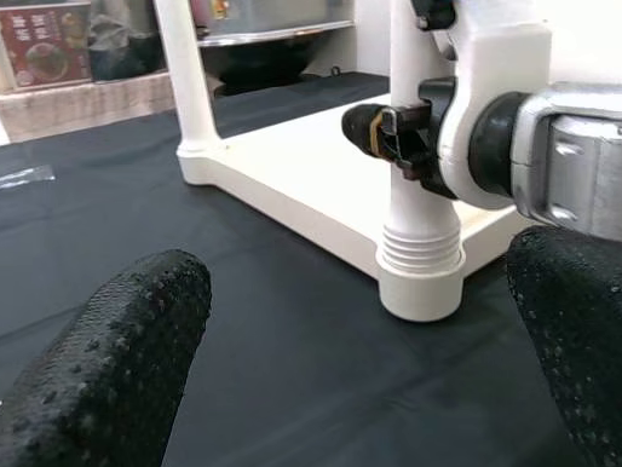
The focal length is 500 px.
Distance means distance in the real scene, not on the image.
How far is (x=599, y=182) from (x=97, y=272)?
1.132 feet

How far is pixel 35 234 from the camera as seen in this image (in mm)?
456

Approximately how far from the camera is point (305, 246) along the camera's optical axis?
0.385 metres

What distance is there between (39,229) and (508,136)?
1.414ft

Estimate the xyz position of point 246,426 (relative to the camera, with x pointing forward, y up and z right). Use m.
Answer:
(0.238, -0.092, -0.031)

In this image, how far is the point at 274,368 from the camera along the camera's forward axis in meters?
0.271

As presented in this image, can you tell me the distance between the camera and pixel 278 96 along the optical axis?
2.782ft

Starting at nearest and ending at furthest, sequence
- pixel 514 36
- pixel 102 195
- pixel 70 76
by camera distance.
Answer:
pixel 514 36 → pixel 102 195 → pixel 70 76

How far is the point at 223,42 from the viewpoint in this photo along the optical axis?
968mm

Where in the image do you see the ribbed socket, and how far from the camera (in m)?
(420, 284), 0.276 m

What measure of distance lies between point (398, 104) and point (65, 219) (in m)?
0.367

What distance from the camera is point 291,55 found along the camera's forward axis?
102.3cm

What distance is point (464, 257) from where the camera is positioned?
0.937 ft

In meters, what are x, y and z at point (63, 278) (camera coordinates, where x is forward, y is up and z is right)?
(0.380, -0.034, -0.188)

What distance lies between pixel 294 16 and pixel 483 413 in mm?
924

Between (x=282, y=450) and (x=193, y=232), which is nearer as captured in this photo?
(x=282, y=450)

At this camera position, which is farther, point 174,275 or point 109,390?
point 174,275

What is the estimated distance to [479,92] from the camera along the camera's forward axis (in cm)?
19.8
